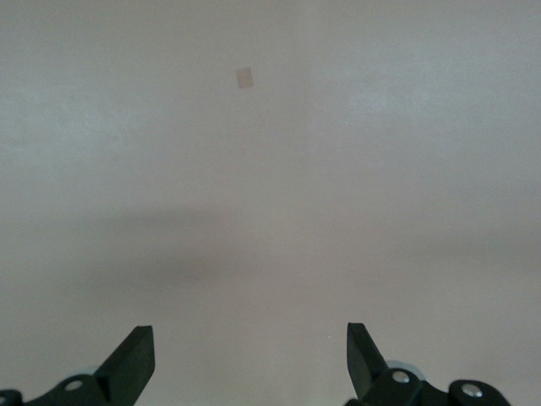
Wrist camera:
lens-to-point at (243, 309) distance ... 0.591 m.
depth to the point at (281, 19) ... 0.497 m.
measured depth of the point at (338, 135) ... 0.530 m.
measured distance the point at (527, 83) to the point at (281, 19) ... 0.398 m.
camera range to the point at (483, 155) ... 0.532 m.
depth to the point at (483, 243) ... 0.561 m.
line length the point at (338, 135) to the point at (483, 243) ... 0.315 m.
